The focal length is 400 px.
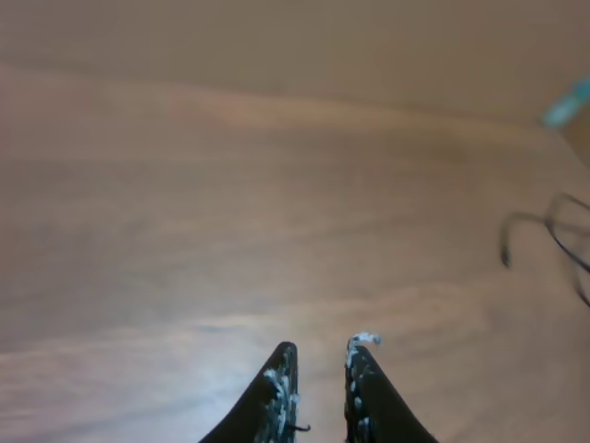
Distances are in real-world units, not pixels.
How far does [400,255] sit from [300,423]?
260 millimetres

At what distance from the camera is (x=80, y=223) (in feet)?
1.42

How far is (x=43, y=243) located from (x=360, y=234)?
1.186ft

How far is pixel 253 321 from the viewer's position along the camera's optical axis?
42.7 centimetres

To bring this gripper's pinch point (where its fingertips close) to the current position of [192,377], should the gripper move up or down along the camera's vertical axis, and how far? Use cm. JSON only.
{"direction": "down", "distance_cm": 11.0}

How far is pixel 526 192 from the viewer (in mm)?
737

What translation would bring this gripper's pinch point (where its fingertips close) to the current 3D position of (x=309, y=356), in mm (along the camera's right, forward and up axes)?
(8, 327, -108)

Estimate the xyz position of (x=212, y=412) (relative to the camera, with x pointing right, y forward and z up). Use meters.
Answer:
(-0.074, 0.365, -0.172)

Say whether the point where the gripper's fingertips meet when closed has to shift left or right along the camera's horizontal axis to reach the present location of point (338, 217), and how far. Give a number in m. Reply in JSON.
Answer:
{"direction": "right", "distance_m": 0.054}

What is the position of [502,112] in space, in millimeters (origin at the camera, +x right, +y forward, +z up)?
(466, 861, 245)

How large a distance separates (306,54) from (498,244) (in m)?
0.43

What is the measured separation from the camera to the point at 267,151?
0.58 metres

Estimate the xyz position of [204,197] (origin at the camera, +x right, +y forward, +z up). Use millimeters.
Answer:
(-110, 502, 29)

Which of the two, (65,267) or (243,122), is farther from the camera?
(243,122)

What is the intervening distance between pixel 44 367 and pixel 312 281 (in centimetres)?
26.8

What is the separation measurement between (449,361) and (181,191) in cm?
38.4

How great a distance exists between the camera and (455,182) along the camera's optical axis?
683 millimetres

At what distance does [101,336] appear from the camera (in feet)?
1.23

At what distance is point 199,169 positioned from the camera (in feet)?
1.72

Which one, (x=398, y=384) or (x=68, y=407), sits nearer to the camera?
(x=68, y=407)

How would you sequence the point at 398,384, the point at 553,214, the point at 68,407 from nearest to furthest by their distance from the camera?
the point at 68,407, the point at 398,384, the point at 553,214

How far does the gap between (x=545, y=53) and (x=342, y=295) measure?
25.97 inches

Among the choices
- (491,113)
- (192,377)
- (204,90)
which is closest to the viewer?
(192,377)

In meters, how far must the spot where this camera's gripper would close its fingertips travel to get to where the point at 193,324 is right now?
0.34

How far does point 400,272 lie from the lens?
20.69 inches

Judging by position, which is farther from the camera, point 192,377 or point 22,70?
point 22,70

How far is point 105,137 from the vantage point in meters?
0.51
